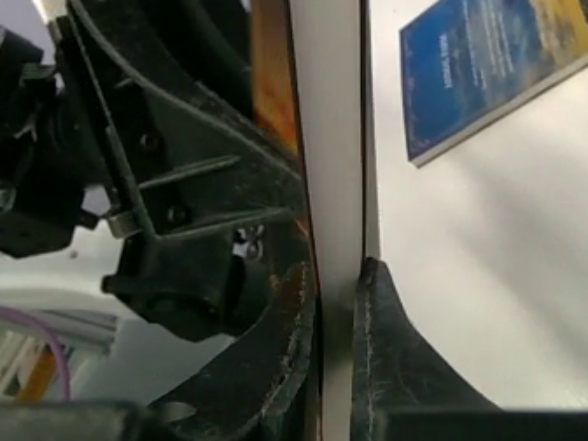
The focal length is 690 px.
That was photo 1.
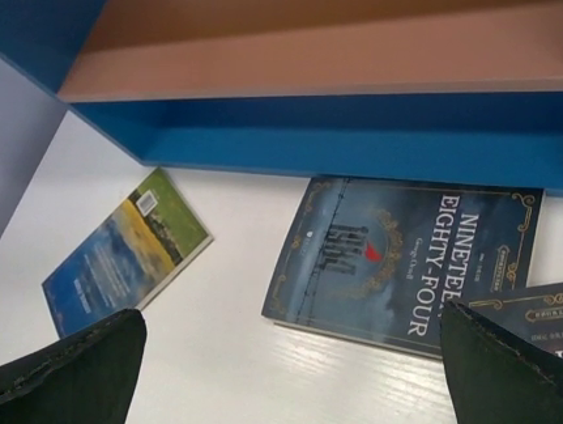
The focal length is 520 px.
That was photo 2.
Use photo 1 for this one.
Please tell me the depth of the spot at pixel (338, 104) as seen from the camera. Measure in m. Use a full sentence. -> The spot at pixel (338, 104) has a depth from the camera of 0.12 m.
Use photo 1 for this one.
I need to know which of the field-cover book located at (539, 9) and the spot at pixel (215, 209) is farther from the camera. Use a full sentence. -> Of the field-cover book located at (539, 9) and the spot at pixel (215, 209), the more distant from the viewpoint is the field-cover book located at (539, 9).
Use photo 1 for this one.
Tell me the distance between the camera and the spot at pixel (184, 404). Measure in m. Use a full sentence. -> The range from the camera to the spot at pixel (184, 404) is 0.08 m.
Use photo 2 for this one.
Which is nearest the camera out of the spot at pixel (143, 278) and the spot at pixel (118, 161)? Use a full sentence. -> The nearer to the camera, of the spot at pixel (143, 278) and the spot at pixel (118, 161), is the spot at pixel (143, 278).
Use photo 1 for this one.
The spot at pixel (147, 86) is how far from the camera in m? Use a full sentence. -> From where the picture was taken, the spot at pixel (147, 86) is about 0.24 m away.
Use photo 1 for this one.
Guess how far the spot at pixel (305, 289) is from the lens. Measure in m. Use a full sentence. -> The spot at pixel (305, 289) has a depth from the camera of 0.12 m.
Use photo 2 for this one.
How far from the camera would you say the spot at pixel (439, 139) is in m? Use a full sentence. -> The photo places the spot at pixel (439, 139) at a depth of 0.46 m.
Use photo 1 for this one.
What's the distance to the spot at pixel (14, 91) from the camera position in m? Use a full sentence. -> From the lens, the spot at pixel (14, 91) is about 0.32 m away.
